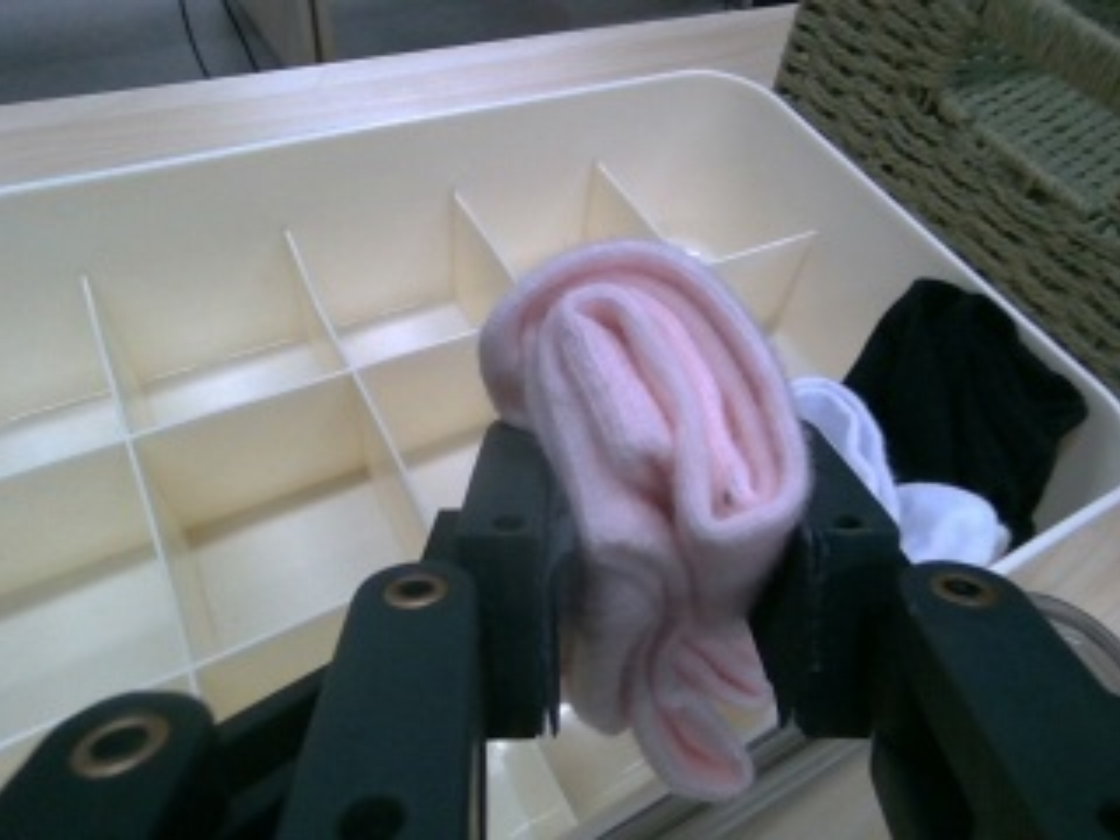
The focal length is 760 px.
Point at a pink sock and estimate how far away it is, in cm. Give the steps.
Location: (628, 358)
Edges: (582, 541), (805, 481)
Size in pixels = sqrt((805 - 582)**2 + (541 - 481)**2) = 231 px
Actual size ~ 2.5 cm
Distance = focal length * actual size / size in pixels = 760 * 2.5 / 231 = 8.2 cm
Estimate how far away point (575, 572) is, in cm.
8.8
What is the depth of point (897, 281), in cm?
24.9
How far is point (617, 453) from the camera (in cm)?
8.5
